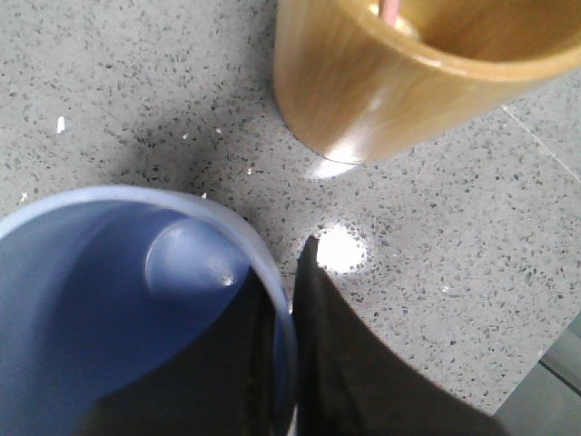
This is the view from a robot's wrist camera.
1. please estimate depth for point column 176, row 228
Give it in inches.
7.4
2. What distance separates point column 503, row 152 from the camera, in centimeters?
21.9
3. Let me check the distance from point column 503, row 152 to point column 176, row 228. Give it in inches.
6.2
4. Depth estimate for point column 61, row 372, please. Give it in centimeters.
11.7
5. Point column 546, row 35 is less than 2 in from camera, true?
no
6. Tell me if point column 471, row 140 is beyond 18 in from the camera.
no
